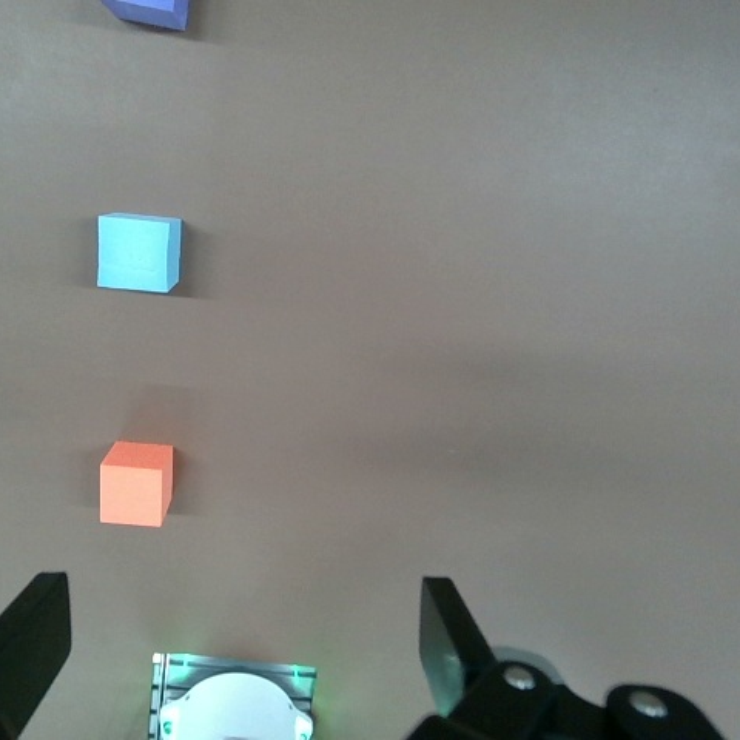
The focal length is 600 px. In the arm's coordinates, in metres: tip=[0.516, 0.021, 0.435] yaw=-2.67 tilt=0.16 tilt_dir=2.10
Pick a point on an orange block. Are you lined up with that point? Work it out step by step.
Orange block: pixel (137, 470)
Spot straight below the gripper: (270, 310)
Error right in the picture ≈ -0.129 m
Error up in the picture ≈ -0.142 m
Picture right, in the arm's axes = (cos(yaw), sin(yaw)) = (cos(-2.67), sin(-2.67)) = (-0.891, -0.454)
Picture up, in the arm's axes = (-sin(yaw), cos(yaw)) = (0.454, -0.891)
Move = error right × picture right + error up × picture up = -0.129 × (-0.891, -0.454) + (-0.142) × (0.454, -0.891) = (0.050, 0.185) m
Goal = tip + move = (0.516, 0.021) + (0.050, 0.185) = (0.566, 0.206) m
Distance to move = √(0.050² + 0.185²) = 0.192 m
Lined up (within 0.02 m)? 0.192 ≥ 0.02, so no
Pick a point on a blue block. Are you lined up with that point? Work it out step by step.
Blue block: pixel (137, 245)
Spot straight below the gripper: (270, 310)
Error right in the picture ≈ -0.110 m
Error up in the picture ≈ 0.068 m
Picture right, in the arm's axes = (cos(yaw), sin(yaw)) = (cos(-2.67), sin(-2.67)) = (-0.891, -0.454)
Picture up, in the arm's axes = (-sin(yaw), cos(yaw)) = (0.454, -0.891)
Move = error right × picture right + error up × picture up = -0.110 × (-0.891, -0.454) + 0.068 × (0.454, -0.891) = (0.129, -0.011) m
Goal = tip + move = (0.516, 0.021) + (0.129, -0.011) = (0.645, 0.010) m
Distance to move = √(0.129² + (-0.011)²) = 0.129 m
Lined up (within 0.02 m)? 0.129 ≥ 0.02, so no
